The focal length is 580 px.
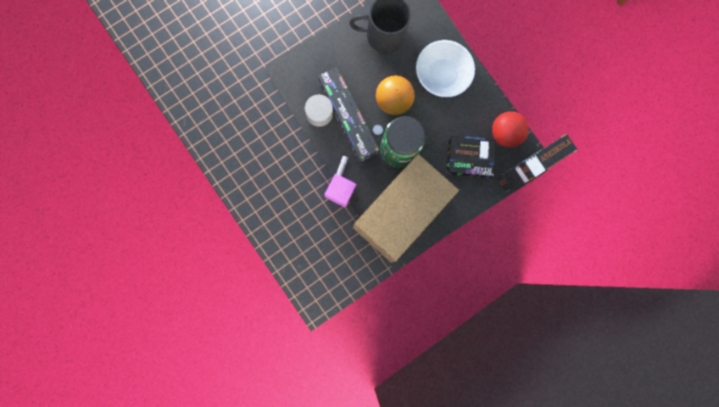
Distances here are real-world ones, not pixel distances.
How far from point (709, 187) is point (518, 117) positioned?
4.492ft

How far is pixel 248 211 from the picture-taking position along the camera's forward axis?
3.775ft

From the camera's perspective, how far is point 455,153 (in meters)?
1.148

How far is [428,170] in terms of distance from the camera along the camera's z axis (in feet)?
3.513

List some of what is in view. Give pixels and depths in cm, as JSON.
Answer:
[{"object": "box", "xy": [348, 114], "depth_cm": 114.2}, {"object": "cube", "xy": [340, 190], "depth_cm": 111.5}]

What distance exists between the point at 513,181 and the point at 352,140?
0.316 meters

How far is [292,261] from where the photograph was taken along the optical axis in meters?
1.142

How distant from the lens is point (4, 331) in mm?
1950

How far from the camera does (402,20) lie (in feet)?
3.875

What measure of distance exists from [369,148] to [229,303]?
107.0 cm

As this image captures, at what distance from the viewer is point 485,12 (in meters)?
2.157

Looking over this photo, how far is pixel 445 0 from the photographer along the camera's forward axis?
2.157 m

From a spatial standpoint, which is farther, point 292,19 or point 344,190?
point 292,19

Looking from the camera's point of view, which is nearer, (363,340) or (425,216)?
(425,216)

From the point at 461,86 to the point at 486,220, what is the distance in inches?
37.86

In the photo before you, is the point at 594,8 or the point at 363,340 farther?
the point at 594,8

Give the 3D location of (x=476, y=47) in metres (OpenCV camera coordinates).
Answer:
(0.426, -0.569, 2.138)

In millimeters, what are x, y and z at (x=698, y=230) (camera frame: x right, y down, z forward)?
(1209, 95, 2086)
